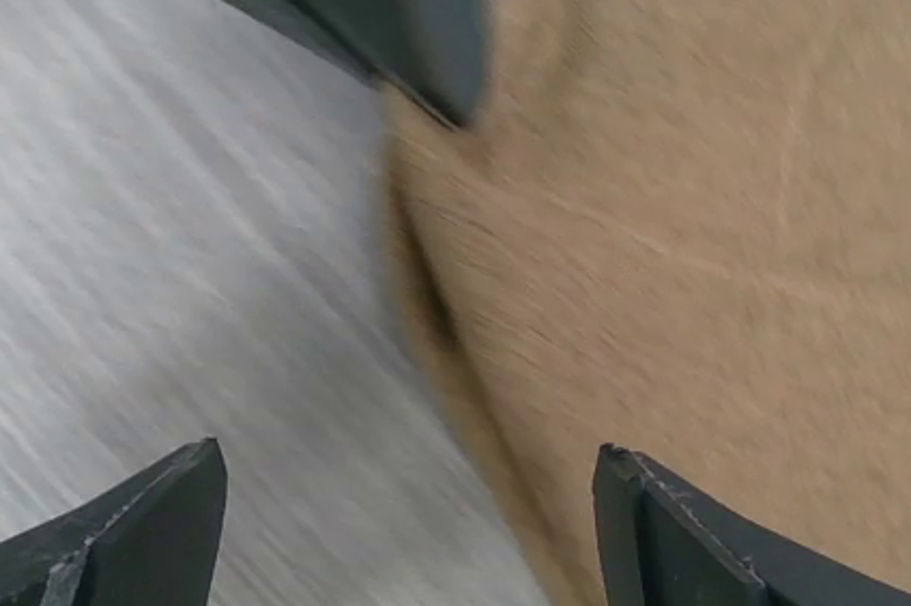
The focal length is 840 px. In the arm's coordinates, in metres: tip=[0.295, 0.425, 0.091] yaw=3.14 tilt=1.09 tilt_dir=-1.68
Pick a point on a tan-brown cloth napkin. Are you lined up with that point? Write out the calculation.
Tan-brown cloth napkin: at (763, 228)
Spot straight below the gripper: (362, 498)
Offset right in the picture ≈ 0.120 m
Offset up in the picture ≈ 0.082 m
Picture right, in the arm's axes = (cos(yaw), sin(yaw)) = (cos(3.14), sin(3.14)) = (-1.000, 0.002)
Picture up, in the arm's axes = (-sin(yaw), cos(yaw)) = (-0.002, -1.000)
Move = offset right × picture right + offset up × picture up = 0.120 × (-1.000, 0.002) + 0.082 × (-0.002, -1.000) = (-0.120, -0.082) m
Target = tip + move = (0.295, 0.425) + (-0.120, -0.082) = (0.175, 0.343) m
Length of the move = √((-0.120)² + (-0.082)²) = 0.145 m
Lined up (within 0.02 m)? 0.145 ≥ 0.02, so no
